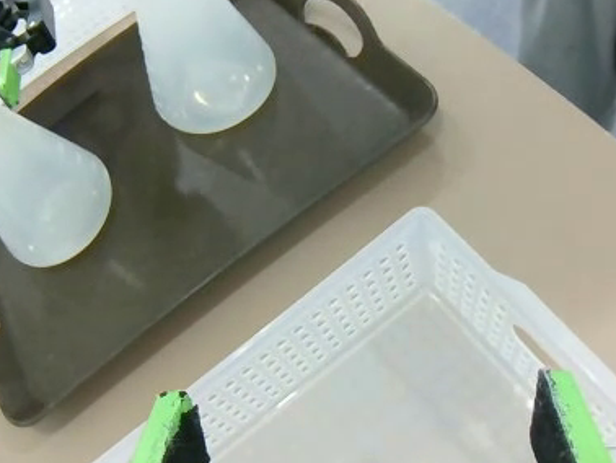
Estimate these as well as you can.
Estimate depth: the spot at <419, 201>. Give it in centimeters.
Approximately 40.5cm.
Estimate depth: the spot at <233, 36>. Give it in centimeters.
Approximately 42.6cm.
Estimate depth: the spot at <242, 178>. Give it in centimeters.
Approximately 44.7cm.
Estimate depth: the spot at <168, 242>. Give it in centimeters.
Approximately 43.5cm.
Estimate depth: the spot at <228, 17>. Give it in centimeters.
Approximately 41.4cm.
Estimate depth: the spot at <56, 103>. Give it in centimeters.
Approximately 51.8cm.
